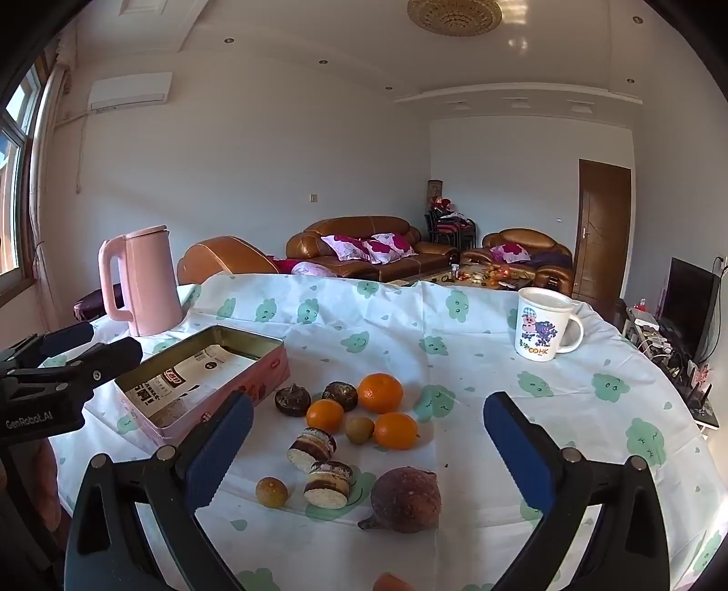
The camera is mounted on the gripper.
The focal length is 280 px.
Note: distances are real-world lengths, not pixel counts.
Q: Point (268, 423) to point (215, 286), how far? No need to be exact.
A: Around 17 inches.
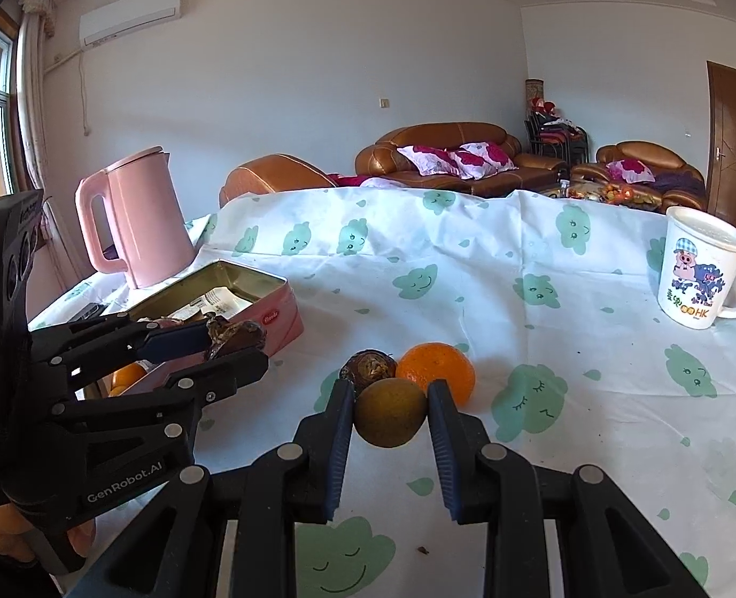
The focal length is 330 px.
Q: Point (418, 489) to point (233, 479), how far? No need to be exact.
A: Around 4 inches.
